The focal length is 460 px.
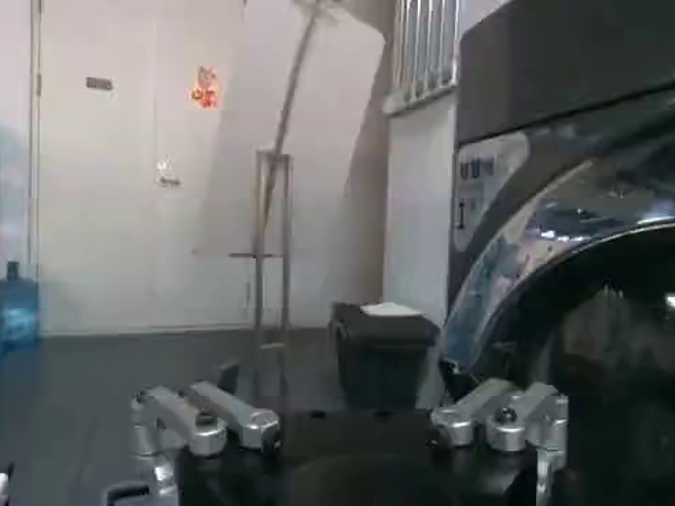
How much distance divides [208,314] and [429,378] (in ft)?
6.088

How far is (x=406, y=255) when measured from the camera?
2.155m

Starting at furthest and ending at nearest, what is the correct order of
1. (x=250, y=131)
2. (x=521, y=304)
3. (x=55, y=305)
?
(x=55, y=305), (x=250, y=131), (x=521, y=304)

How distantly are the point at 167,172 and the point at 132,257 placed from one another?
24.61 inches

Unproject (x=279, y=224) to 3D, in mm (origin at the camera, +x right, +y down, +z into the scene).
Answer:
(-212, -102, 1653)

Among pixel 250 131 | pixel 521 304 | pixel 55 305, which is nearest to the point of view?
pixel 521 304

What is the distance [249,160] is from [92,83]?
6.708 ft

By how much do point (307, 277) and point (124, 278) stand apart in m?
1.239

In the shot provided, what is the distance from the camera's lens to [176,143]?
310.1 cm

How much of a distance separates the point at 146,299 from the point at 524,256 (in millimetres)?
3045

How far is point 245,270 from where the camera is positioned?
10.728 feet

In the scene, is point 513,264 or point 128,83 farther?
point 128,83

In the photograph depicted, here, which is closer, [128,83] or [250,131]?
[250,131]

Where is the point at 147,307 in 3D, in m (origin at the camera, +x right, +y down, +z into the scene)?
(-1.307, 0.373, 3.068)

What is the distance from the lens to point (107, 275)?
298.4cm

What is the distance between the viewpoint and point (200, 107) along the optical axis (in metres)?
3.132

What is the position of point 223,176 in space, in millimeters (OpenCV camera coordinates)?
(-375, -249, 1481)

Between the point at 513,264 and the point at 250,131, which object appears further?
the point at 250,131

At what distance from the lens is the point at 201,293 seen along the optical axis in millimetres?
3177

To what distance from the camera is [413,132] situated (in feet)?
7.047

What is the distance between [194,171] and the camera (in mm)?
3149

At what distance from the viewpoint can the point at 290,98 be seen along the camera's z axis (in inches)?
62.09

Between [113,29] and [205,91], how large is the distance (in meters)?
0.670
